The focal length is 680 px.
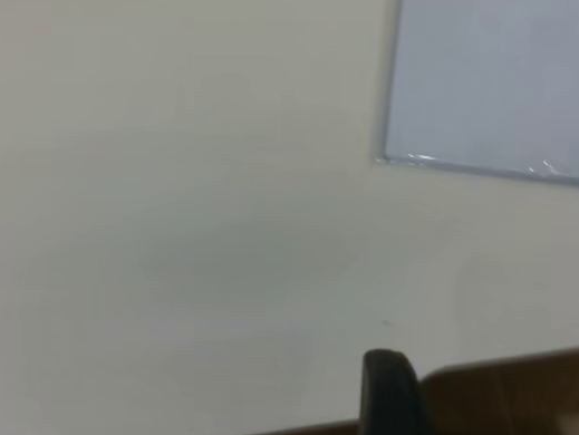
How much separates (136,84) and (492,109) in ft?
0.934

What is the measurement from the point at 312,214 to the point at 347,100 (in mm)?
103

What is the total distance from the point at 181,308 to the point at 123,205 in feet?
0.312

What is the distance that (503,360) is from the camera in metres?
0.469

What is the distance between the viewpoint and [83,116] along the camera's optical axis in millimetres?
552

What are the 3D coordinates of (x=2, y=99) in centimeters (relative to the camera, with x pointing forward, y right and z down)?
(55.9, -23.4, -9.6)

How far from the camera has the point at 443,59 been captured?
56.0 cm

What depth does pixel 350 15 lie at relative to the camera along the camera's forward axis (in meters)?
0.583

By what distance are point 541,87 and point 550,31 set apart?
53 mm

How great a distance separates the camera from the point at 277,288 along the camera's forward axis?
0.489m

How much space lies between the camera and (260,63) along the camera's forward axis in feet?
1.861

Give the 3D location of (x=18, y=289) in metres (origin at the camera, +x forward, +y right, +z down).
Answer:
(0.493, -0.197, 0.052)

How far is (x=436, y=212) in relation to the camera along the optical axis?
509 millimetres

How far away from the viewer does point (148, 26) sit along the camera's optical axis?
58.5cm

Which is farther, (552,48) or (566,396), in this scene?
(566,396)

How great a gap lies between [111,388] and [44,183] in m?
0.172

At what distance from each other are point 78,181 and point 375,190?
22.8 cm

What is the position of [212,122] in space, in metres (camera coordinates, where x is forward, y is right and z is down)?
(0.547, -0.061, -0.076)

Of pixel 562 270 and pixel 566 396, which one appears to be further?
pixel 566 396

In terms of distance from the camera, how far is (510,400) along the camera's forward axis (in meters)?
1.313

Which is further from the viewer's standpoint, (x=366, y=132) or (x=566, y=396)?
(x=566, y=396)
